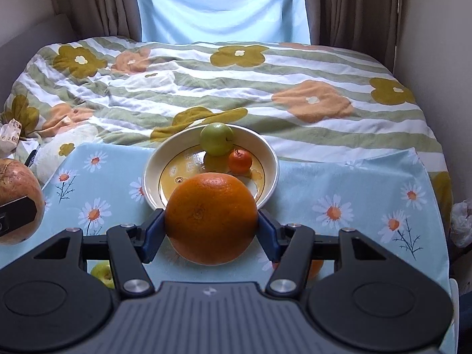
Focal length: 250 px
farthest of the brown apple at (5, 180) and the green apple at (217, 135) = The green apple.
the green apple at (217, 135) measured width = 2.1 inches.
